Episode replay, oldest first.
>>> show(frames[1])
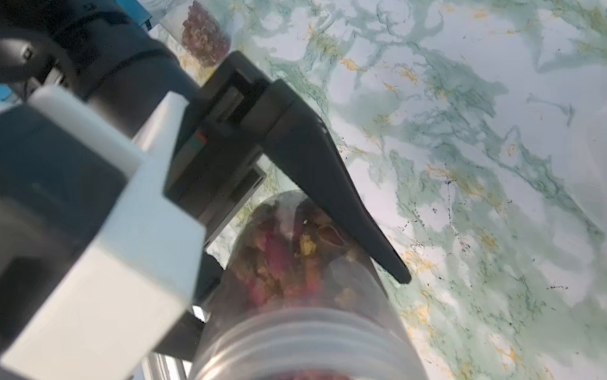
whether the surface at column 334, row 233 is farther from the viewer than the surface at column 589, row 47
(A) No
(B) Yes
(A)
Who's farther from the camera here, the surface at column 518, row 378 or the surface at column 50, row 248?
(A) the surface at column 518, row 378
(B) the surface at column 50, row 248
(A)
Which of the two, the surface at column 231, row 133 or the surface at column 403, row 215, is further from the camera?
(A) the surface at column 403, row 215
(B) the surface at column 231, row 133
(A)
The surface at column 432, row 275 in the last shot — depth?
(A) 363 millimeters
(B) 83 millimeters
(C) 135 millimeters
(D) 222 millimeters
(A)
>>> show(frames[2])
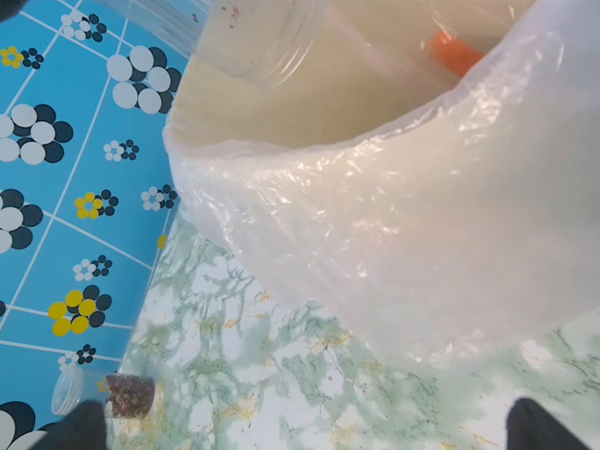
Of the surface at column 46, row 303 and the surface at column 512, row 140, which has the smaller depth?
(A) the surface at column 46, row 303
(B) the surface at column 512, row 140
(B)
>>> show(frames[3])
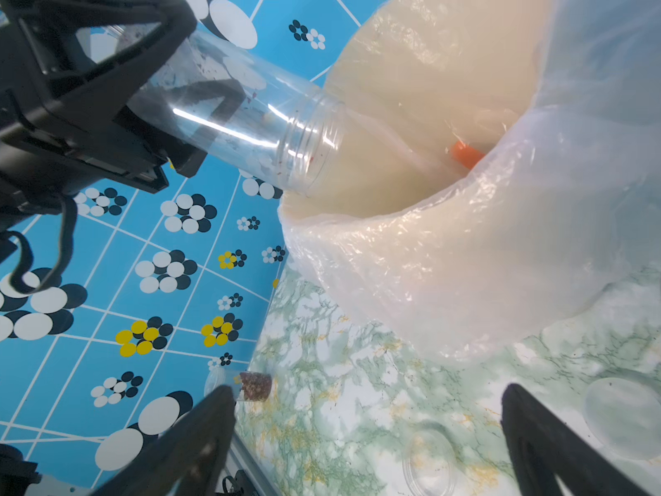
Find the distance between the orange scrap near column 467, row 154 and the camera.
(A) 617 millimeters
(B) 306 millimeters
(B)
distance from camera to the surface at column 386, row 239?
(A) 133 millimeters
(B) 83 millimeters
(A)
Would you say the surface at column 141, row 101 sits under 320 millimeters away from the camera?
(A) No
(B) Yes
(B)
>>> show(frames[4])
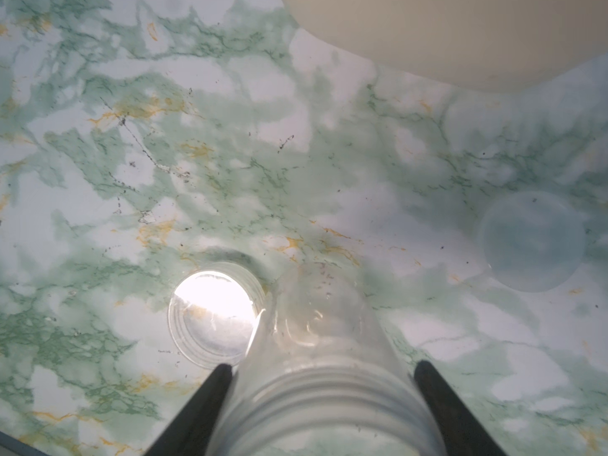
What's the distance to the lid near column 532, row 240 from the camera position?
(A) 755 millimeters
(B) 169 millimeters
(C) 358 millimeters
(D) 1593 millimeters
(B)
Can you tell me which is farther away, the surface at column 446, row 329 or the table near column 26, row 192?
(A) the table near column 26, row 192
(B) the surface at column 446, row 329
(A)
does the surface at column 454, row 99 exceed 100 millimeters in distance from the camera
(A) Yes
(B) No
(A)
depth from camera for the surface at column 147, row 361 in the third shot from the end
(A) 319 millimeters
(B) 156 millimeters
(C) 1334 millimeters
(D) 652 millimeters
(D)
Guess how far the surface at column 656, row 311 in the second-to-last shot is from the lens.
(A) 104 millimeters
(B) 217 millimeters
(B)
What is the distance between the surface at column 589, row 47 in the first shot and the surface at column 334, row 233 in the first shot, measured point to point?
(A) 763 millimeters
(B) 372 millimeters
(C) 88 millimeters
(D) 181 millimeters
(B)
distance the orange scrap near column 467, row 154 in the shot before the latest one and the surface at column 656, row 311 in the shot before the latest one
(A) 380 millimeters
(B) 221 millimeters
(B)
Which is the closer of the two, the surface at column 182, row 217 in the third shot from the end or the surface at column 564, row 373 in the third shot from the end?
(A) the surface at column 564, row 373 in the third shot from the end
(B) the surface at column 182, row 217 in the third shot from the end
(A)
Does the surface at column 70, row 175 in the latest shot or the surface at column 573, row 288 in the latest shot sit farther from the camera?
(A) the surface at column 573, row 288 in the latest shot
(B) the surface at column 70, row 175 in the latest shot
(B)
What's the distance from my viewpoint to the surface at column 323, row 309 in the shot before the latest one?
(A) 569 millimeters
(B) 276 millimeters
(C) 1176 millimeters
(A)
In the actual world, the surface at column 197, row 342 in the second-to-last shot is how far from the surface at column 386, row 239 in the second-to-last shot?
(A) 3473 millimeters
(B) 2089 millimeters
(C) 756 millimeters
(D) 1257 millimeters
(C)
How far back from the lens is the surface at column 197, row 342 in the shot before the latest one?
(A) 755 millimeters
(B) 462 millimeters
(A)
